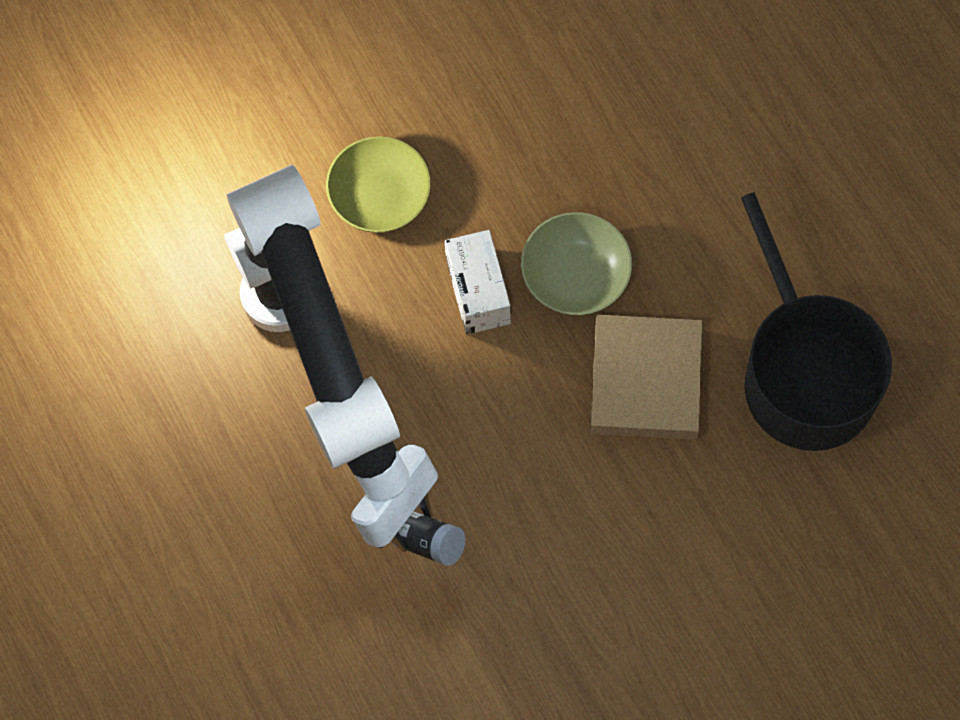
Q: Say the depth of pixel (109, 207).
A: 11.2 feet
Q: Estimate the camera's range to the bowl at (378, 184).
A: 11.2 feet
Q: For the log: distance between pixel (523, 555) and the box at (477, 282)?
A: 1.3 feet
Q: Say how far pixel (109, 207) is from the pot at (812, 361).
A: 3.5 feet
Q: Taking 5 feet as the threshold, is the pot at (812, 361) beyond it from the camera? Return a boolean.
A: true
Q: What's the distance from my viewpoint to the box at (477, 282)?
A: 10.7 feet
Q: From the camera, how far is pixel (799, 384)?
A: 10.8 feet
